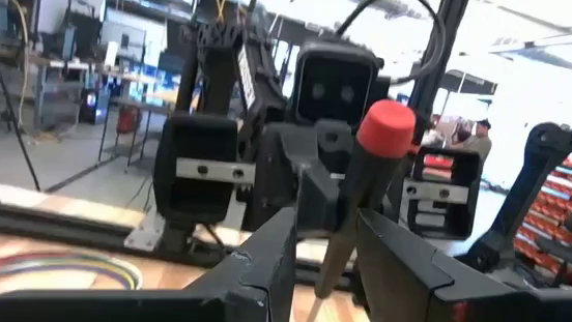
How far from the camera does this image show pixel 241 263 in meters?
0.067

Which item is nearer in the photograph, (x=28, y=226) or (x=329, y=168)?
(x=329, y=168)

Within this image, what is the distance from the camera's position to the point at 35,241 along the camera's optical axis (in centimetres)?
56.9

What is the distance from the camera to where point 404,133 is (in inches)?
3.38

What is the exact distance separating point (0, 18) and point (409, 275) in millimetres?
5005

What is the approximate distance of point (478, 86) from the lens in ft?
14.619

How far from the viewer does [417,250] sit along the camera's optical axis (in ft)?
0.237

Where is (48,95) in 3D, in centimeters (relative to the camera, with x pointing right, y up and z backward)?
(-274.8, 75.5, -397.9)

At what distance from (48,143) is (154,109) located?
1163 mm

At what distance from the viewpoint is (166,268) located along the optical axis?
58.5 centimetres

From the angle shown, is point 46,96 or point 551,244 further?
point 46,96

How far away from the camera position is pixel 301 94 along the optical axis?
0.692 feet

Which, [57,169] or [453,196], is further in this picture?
[57,169]

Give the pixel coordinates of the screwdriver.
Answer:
(331, 255)

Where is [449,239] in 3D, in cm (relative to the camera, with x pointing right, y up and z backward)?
(10.3, -5.0, -20.7)

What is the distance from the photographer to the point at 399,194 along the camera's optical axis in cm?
18.8

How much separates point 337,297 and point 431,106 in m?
0.389

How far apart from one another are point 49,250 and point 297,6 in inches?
172.96
